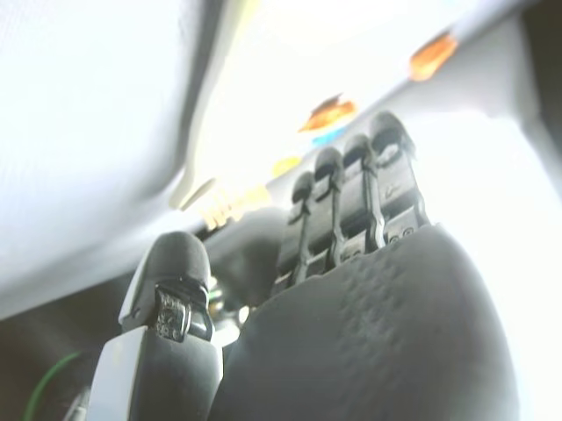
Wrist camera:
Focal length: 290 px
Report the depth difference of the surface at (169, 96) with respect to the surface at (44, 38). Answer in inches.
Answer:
3.1 inches
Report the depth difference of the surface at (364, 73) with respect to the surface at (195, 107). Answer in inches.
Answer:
4.1 inches
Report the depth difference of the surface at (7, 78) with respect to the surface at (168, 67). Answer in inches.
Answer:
-1.8 inches
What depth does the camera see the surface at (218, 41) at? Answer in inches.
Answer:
6.7 inches
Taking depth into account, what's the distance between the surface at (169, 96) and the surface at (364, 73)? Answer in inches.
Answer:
8.8 inches
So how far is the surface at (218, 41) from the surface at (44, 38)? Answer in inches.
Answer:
3.3 inches
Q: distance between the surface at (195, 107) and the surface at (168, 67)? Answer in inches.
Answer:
1.9 inches
